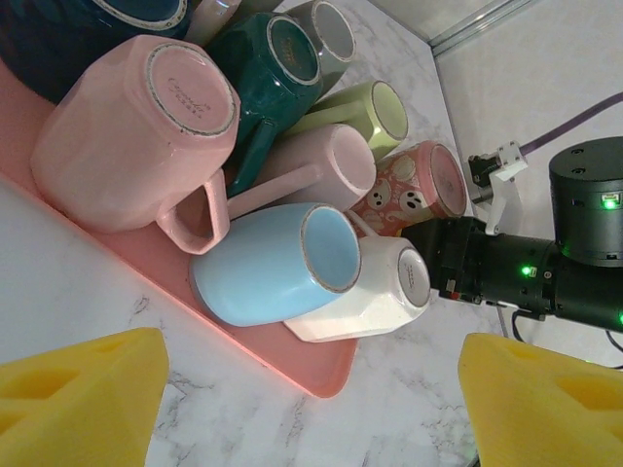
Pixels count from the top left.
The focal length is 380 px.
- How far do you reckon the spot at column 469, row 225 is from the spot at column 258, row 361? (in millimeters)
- 201 mm
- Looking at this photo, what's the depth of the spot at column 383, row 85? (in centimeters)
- 34.0 cm
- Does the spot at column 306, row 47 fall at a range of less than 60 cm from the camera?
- yes
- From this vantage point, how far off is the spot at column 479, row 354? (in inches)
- 3.3 in
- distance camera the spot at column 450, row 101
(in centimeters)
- 82.6 cm
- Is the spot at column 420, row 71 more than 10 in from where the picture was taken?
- yes
